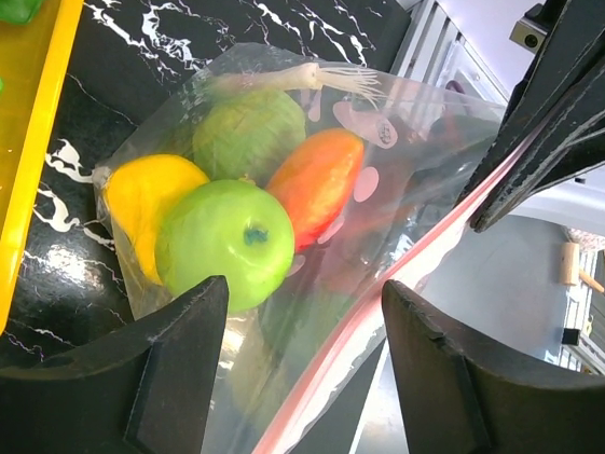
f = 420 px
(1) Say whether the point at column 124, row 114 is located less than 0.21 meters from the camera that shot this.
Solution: No.
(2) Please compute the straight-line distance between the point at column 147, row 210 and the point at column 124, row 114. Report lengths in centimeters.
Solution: Around 13.2 centimeters.
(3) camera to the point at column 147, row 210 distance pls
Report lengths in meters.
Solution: Roughly 0.257 meters.
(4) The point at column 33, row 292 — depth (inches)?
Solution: That's 11.8 inches.
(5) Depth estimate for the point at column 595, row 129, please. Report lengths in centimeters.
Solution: Estimated at 14.1 centimeters.
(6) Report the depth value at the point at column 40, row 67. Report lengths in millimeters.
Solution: Depth: 308 millimeters.
